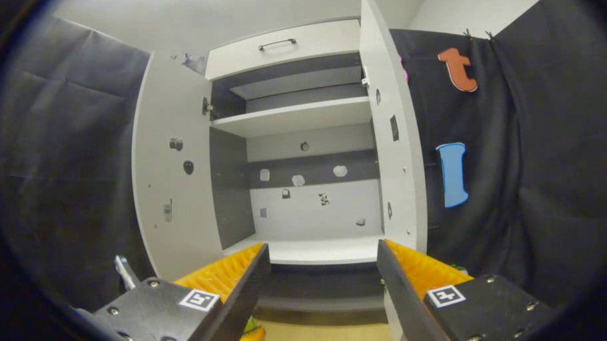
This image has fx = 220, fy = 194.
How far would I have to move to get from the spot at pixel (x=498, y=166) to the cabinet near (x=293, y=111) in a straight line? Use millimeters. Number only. 986
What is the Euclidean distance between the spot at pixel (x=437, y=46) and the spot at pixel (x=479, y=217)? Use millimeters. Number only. 999
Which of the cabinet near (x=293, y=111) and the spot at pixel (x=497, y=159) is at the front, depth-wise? cabinet near (x=293, y=111)
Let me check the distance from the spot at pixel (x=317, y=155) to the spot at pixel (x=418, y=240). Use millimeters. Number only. 606
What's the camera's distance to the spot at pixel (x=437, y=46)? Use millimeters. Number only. 742
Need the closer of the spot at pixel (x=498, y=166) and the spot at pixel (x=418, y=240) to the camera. spot at pixel (x=418, y=240)
